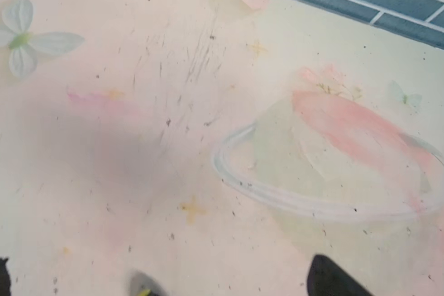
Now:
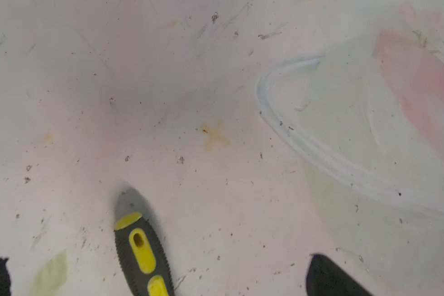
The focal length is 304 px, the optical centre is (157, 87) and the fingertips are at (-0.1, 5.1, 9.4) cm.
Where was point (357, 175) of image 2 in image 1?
[315, 205]
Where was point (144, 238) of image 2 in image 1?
out of view
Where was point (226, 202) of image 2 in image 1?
[217, 261]
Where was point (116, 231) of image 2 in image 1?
out of view
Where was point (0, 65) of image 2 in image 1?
[20, 206]
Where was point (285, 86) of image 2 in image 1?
[235, 154]
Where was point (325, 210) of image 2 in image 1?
[299, 242]
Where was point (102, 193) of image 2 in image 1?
[117, 284]
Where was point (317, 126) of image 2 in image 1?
[269, 176]
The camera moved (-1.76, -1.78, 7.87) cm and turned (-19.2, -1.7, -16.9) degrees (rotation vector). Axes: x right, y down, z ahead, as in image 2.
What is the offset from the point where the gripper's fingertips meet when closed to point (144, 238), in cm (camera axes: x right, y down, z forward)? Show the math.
In image 1: out of view, so can't triangulate
Depth by eye ≈ 17.4 cm
Right of the camera ≈ -0.7 cm
Down from the camera ≈ 8.0 cm
From the fingertips = (right, down, depth) - fingertips = (-0.7, 8.0, 17.4) - (-0.1, 5.1, 9.4) = (-0.6, 2.9, 8.0) cm
Between the fingers? no
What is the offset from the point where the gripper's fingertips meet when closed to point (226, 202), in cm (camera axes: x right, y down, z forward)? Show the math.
In image 1: (217, 261)
Lens distortion: small, but non-square pixels can throw off triangulation
Depth by eye ≈ 20.9 cm
Right of the camera ≈ 4.7 cm
Down from the camera ≈ 7.4 cm
From the fingertips = (right, down, depth) - fingertips = (4.7, 7.4, 20.9) - (-0.1, 5.1, 9.4) = (4.8, 2.3, 11.5) cm
Between the fingers? no
